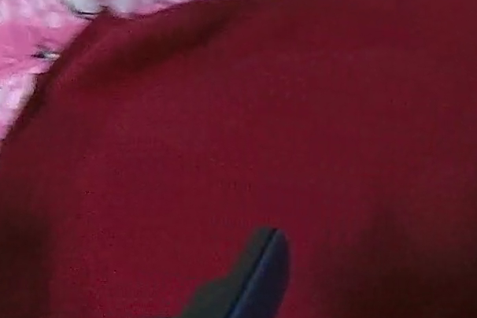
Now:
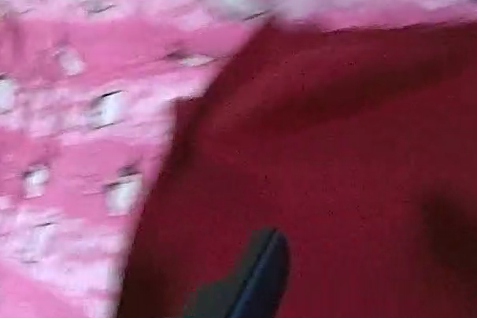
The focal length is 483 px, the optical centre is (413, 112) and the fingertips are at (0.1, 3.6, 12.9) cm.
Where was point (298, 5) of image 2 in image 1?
[124, 0]
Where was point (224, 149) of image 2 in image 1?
[66, 117]
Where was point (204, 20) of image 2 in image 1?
[61, 19]
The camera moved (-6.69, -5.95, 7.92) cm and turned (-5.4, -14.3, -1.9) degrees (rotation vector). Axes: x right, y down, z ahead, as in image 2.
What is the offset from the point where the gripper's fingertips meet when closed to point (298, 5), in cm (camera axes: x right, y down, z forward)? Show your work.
Match in image 1: (124, 0)
Lens distortion: too large to triangulate
Depth ≈ 27.7 cm
Right of the camera ≈ -6.8 cm
Down from the camera ≈ -6.4 cm
From the fingertips = (right, down, depth) − fingertips = (-6.8, -6.4, 27.7) − (0.1, 3.6, 12.9) = (-6.9, -10.0, 14.8) cm
Between the fingers? no
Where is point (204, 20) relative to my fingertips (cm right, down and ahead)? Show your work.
Match in image 1: (61, 19)
Lens distortion: too large to triangulate
Depth ≈ 31.4 cm
Right of the camera ≈ -14.7 cm
Down from the camera ≈ -6.5 cm
From the fingertips = (right, down, depth) − fingertips = (-14.7, -6.5, 31.4) − (0.1, 3.6, 12.9) = (-14.8, -10.1, 18.5) cm
Between the fingers? no
